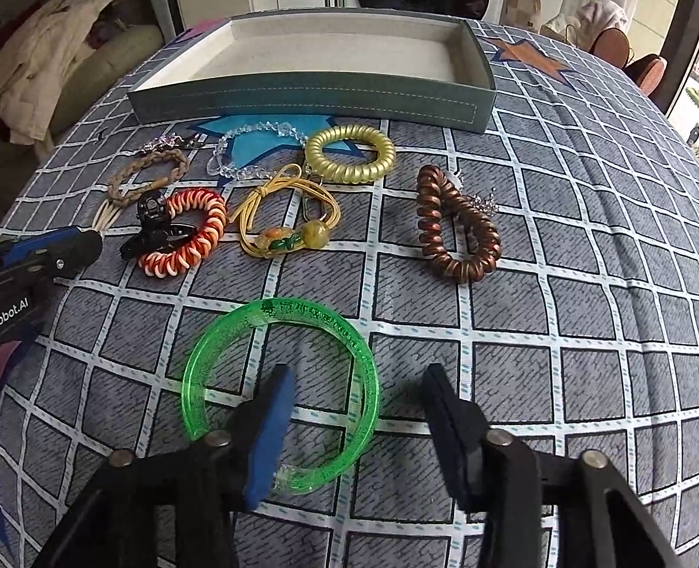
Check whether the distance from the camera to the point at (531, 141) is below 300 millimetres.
yep
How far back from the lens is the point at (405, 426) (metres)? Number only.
0.118
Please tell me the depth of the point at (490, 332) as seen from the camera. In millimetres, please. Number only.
135
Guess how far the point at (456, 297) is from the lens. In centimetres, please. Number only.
14.5
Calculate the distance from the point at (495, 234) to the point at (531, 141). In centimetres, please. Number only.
12.3
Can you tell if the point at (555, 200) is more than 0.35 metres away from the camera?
nope
